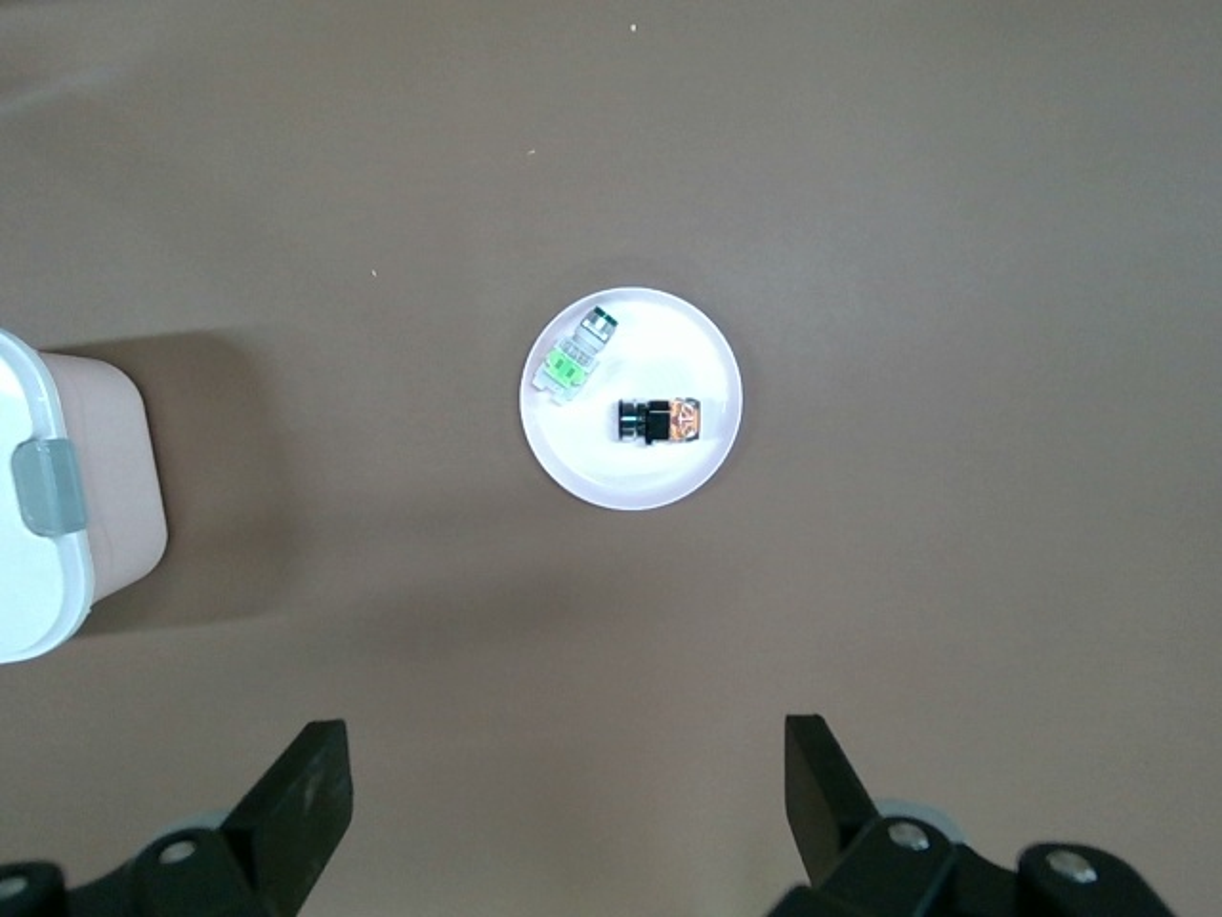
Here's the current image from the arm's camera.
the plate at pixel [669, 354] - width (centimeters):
18.5
